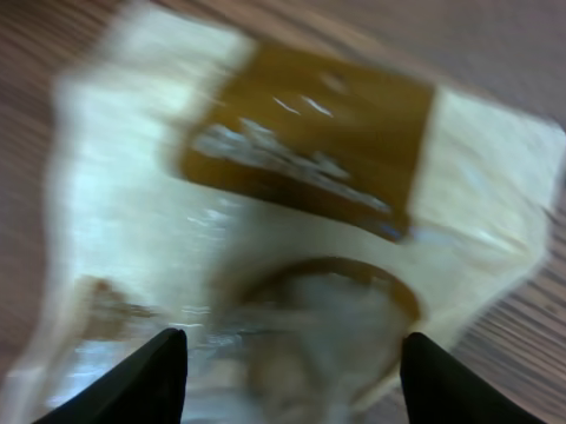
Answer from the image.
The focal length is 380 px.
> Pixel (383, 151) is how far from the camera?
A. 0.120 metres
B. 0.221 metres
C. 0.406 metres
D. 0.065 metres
A.
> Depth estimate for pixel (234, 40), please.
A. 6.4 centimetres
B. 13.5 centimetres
B.
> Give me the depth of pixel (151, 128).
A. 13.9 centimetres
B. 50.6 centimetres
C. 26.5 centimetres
A.
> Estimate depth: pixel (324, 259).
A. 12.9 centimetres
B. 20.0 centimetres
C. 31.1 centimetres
A.
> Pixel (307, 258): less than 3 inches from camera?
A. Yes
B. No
B.
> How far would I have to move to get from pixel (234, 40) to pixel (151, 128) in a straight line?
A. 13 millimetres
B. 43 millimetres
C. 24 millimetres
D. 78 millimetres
B.
